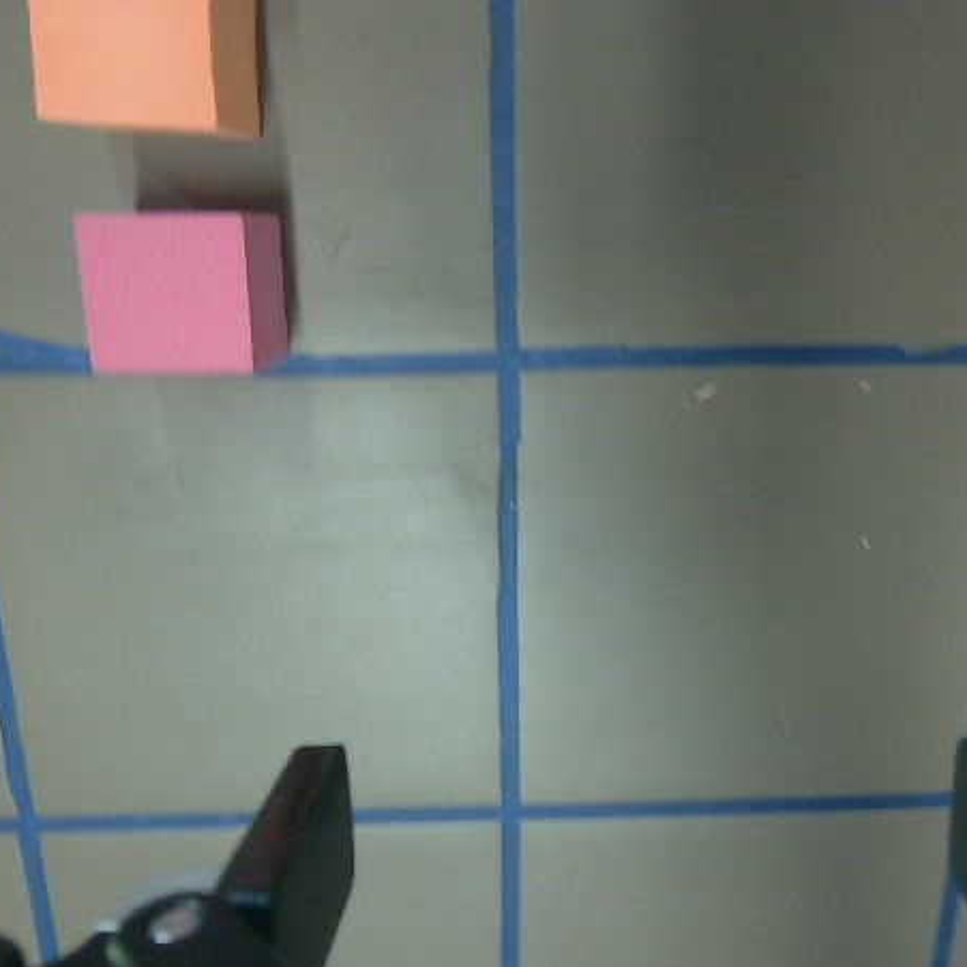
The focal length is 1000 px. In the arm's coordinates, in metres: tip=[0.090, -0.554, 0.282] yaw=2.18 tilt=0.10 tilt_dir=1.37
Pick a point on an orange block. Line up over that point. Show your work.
Orange block: pixel (155, 65)
Where the gripper would land: (573, 414)
Gap right in the picture: about -0.144 m
Gap up in the picture: about 0.137 m
Picture right, in the arm's axes = (cos(yaw), sin(yaw)) = (cos(2.18), sin(2.18)) = (-0.572, 0.820)
Picture up, in the arm's axes = (-sin(yaw), cos(yaw)) = (-0.820, -0.572)
Move = gap right * picture right + gap up * picture up = -0.144 * (-0.572, 0.820) + 0.137 * (-0.820, -0.572) = (-0.030, -0.196) m
Goal = tip + move = (0.090, -0.554) + (-0.030, -0.196) = (0.060, -0.750) m
Distance to move = sqrt((-0.030)^2 + (-0.196)^2) = 0.198 m
Lined up before the move (within 0.02 m)? 0.198 >= 0.02, so no
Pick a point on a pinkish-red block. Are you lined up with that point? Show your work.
Pinkish-red block: pixel (183, 290)
Where the gripper would land: (573, 414)
Gap right in the picture: about -0.142 m
Gap up in the picture: about 0.062 m
Picture right, in the arm's axes = (cos(yaw), sin(yaw)) = (cos(2.18), sin(2.18)) = (-0.572, 0.820)
Picture up, in the arm's axes = (-sin(yaw), cos(yaw)) = (-0.820, -0.572)
Move = gap right * picture right + gap up * picture up = -0.142 * (-0.572, 0.820) + 0.062 * (-0.820, -0.572) = (0.030, -0.152) m
Goal = tip + move = (0.090, -0.554) + (0.030, -0.152) = (0.120, -0.706) m
Distance to move = sqrt(0.030^2 + (-0.152)^2) = 0.155 m
Lined up (within 0.02 m)? 0.155 >= 0.02, so no
